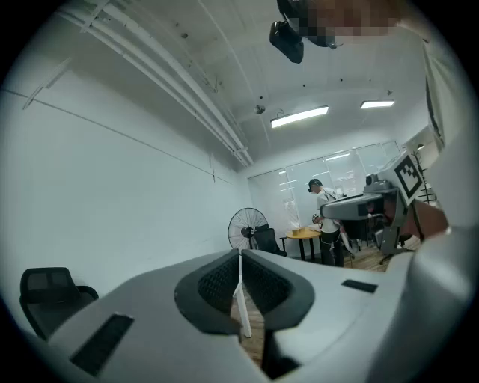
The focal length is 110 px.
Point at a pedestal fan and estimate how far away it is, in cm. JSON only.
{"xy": [243, 224], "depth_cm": 178.6}
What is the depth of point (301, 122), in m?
2.712
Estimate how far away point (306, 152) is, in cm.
260.5
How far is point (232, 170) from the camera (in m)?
3.010
